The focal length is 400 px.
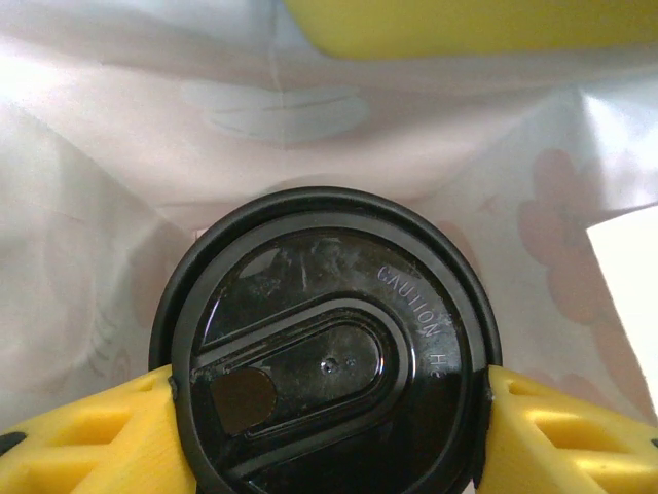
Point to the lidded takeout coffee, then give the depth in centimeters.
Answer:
[329, 340], 9.1 centimeters

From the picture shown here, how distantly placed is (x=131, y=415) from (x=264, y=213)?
49mm

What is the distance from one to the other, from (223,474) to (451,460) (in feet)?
0.160

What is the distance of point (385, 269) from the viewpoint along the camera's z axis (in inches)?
3.68

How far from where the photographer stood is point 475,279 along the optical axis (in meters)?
0.095

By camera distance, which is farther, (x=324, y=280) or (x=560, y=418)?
(x=324, y=280)

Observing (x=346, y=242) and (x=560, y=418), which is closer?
(x=560, y=418)

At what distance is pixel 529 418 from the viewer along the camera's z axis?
0.231ft

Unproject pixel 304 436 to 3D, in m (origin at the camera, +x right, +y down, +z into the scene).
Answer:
(-0.005, 0.040, 0.084)

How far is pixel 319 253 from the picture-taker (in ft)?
0.303

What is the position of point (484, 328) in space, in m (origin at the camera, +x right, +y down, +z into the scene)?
(0.037, 0.019, 0.094)

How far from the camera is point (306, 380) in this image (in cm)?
8.9

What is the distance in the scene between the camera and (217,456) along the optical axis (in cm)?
8.1

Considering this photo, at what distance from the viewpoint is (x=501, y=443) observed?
80mm

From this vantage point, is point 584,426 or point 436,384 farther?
point 436,384

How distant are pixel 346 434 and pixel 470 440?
0.028 meters

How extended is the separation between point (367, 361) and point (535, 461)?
3.7 cm

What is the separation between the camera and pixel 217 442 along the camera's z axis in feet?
0.271
